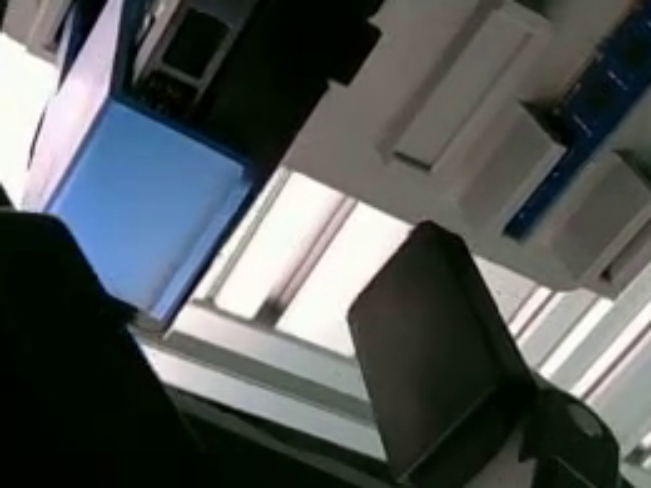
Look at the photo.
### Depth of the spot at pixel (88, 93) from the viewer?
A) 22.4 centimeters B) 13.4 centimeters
B

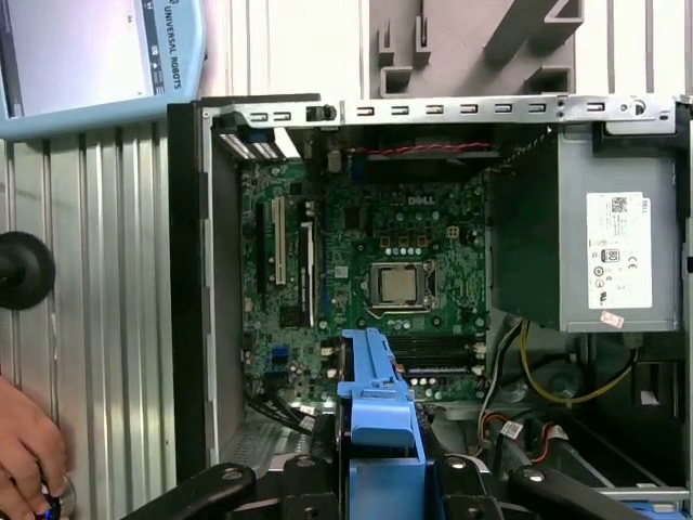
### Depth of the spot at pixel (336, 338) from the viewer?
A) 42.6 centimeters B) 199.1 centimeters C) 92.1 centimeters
A

